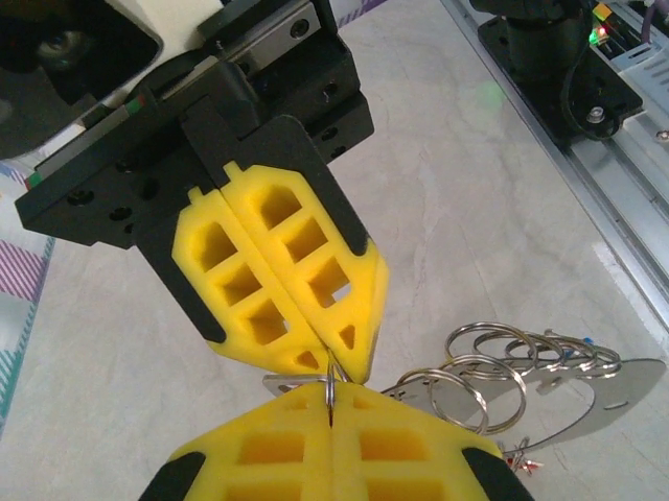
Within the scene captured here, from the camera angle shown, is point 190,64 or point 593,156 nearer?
point 190,64

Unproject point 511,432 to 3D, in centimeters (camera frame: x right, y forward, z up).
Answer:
(12.4, 27.6, -12.3)

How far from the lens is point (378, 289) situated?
105 mm

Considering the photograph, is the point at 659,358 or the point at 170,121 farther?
the point at 659,358

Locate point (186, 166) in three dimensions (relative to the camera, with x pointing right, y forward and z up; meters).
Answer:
(-0.037, 0.106, 0.022)

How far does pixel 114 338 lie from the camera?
50.7cm

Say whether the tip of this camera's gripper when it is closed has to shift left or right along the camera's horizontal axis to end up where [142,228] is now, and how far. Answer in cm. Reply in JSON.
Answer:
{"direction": "left", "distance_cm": 4.8}

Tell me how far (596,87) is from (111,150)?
1.321 feet

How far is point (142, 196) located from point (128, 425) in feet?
1.35

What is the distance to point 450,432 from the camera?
0.07 m

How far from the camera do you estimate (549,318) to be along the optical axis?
297 millimetres

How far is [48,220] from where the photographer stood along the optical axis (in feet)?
0.35

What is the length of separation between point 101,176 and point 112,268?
0.54 metres

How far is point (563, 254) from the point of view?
31.4cm

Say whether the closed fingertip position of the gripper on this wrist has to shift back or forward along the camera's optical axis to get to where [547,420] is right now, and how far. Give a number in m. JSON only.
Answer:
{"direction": "forward", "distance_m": 0.177}

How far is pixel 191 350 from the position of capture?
440mm

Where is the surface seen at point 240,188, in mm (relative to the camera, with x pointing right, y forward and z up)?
(-21, 101, 16)

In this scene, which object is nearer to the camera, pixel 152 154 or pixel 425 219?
pixel 152 154

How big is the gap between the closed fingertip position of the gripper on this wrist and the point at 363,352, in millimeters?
17

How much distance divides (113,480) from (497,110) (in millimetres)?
533

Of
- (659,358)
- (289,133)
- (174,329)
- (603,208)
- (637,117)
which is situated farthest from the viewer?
(174,329)

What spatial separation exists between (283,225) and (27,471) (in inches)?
22.04

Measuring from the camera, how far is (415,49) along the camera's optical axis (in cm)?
50.5

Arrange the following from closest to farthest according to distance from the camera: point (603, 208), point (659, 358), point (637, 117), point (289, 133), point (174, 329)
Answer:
point (289, 133), point (659, 358), point (603, 208), point (637, 117), point (174, 329)

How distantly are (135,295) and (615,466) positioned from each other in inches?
20.21

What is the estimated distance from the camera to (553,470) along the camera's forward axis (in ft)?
0.84

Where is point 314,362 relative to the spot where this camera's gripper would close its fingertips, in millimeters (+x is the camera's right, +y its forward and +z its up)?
(-5, 14, 6)
